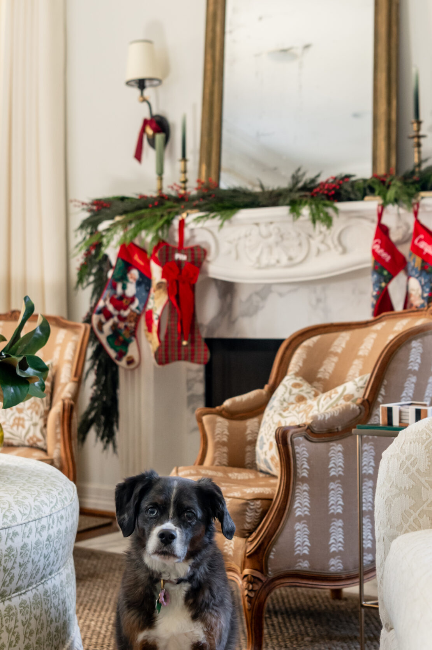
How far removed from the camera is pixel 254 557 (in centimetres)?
231

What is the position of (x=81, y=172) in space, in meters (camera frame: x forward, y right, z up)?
(4.65, -0.78, 0.88)

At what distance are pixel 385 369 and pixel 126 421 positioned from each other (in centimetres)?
199

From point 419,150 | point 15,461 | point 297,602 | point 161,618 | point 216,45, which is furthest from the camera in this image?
point 216,45

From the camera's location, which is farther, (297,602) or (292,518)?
(297,602)

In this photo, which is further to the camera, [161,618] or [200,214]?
[200,214]

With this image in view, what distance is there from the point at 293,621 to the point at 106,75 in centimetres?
318

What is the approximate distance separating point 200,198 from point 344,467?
1829 mm

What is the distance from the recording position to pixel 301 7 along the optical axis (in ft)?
12.7

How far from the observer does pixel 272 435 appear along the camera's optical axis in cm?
276

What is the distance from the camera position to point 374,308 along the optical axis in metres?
3.40

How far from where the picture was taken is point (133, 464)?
419 cm

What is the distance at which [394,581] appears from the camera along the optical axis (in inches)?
51.3

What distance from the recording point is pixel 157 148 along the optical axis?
4185mm

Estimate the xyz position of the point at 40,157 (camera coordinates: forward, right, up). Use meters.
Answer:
(4.68, -1.02, 0.97)

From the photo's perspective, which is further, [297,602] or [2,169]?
[2,169]

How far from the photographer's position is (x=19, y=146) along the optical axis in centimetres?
475

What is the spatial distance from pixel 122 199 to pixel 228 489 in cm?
214

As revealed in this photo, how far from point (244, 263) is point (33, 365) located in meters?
2.02

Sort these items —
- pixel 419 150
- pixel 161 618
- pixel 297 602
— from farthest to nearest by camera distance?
pixel 419 150, pixel 297 602, pixel 161 618

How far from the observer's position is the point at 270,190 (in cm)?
368

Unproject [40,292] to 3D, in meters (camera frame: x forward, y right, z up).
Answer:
(4.64, -1.02, 0.19)

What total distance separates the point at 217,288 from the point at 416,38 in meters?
1.47
